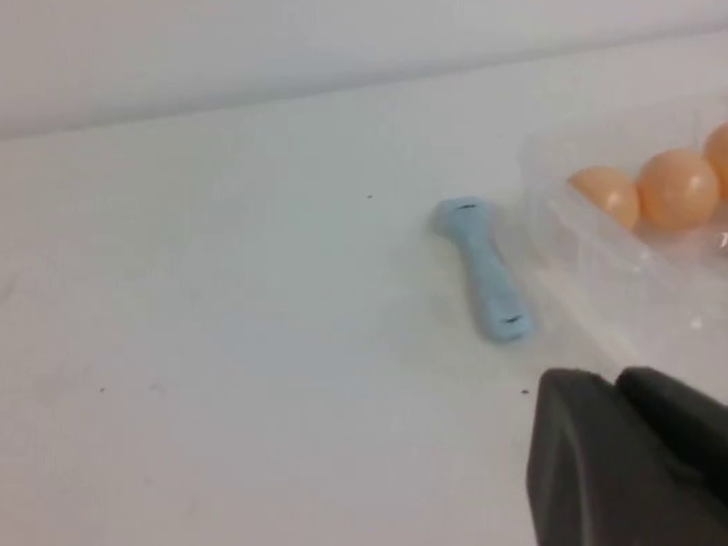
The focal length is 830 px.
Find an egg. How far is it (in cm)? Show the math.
Location: (677, 183)
Edges: (673, 151), (684, 228)
Span in pixels = √((684 − 673)² + (228 − 151)²) = 78 px
True span ≈ 4.2 cm
Depth = focal length × true span / span in pixels = 830 × 4.2 / 78 = 44.7 cm
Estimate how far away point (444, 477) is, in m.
0.344
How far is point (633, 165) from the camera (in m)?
0.484
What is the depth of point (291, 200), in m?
0.606
